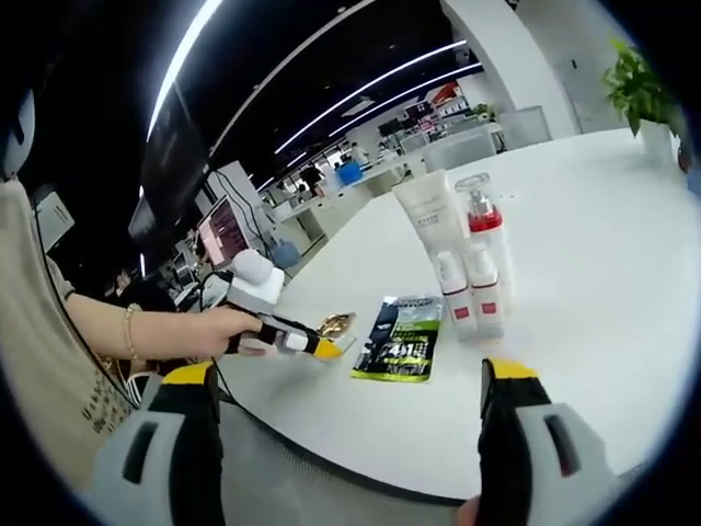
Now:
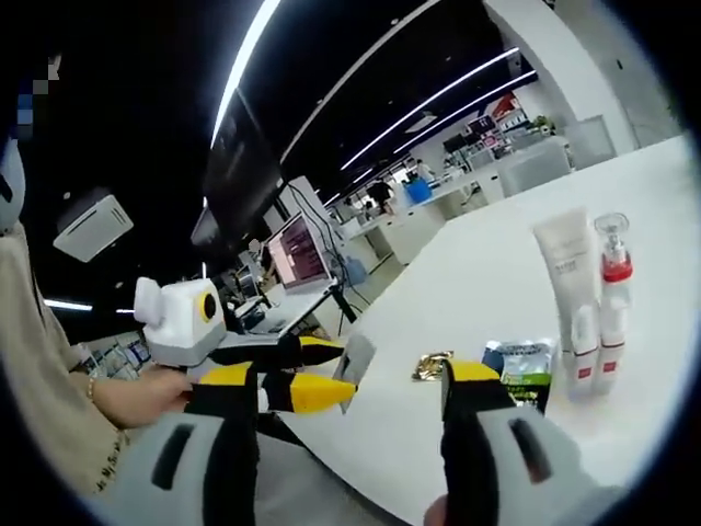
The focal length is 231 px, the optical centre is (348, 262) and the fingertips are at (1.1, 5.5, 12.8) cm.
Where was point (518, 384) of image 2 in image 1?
[409, 330]
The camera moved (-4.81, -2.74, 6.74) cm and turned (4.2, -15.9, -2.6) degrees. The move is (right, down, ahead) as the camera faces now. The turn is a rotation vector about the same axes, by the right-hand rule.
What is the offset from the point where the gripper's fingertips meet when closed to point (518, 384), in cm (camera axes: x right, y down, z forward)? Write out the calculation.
In image 1: (409, 330)
Lens distortion: too large to triangulate
Depth by eye ≈ 19.5 cm
Right of the camera ≈ 20.9 cm
Down from the camera ≈ 14.9 cm
From the fingertips = (right, down, depth) - fingertips = (20.9, 14.9, 19.5) - (1.1, 5.5, 12.8) = (19.8, 9.4, 6.7) cm
Between the fingers? no
